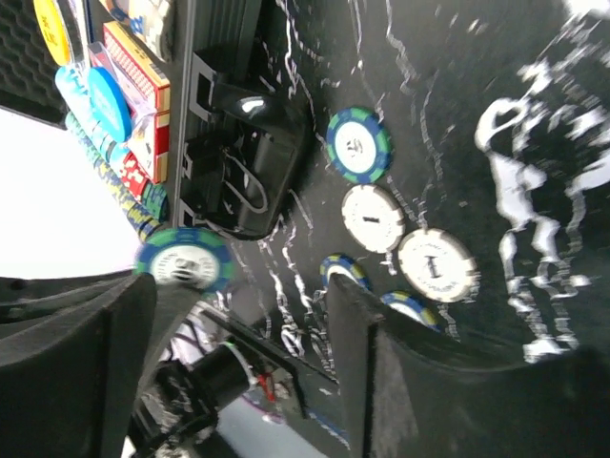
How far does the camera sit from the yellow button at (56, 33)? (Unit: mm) 301
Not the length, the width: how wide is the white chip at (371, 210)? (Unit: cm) 3.8
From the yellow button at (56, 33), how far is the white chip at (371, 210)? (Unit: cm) 26.1
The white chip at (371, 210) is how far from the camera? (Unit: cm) 22.4
